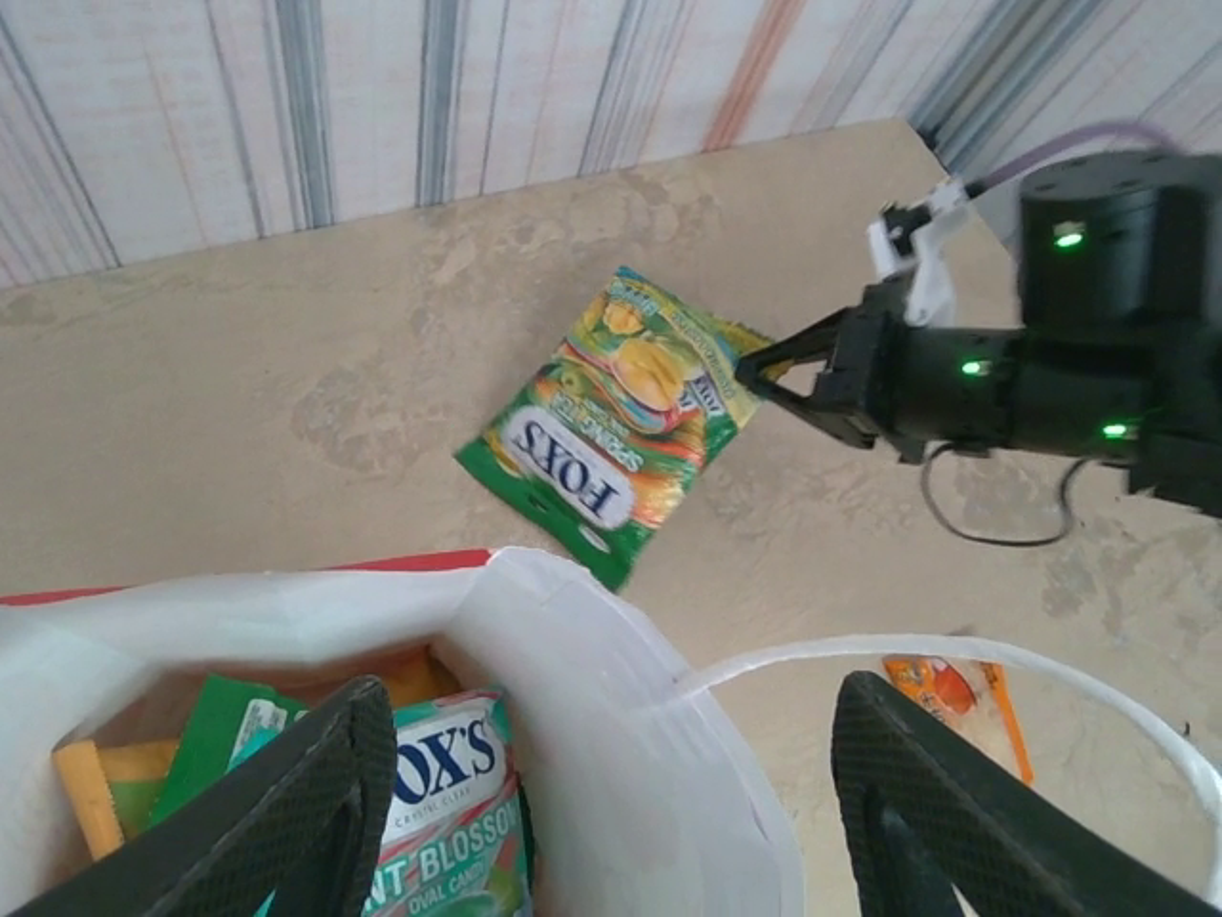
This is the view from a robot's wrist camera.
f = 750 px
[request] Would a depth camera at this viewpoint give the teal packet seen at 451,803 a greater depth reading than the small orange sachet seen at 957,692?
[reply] no
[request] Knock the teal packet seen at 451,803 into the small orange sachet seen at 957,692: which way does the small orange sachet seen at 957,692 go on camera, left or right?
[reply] right
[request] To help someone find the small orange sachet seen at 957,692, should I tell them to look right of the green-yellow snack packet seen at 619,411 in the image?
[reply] yes
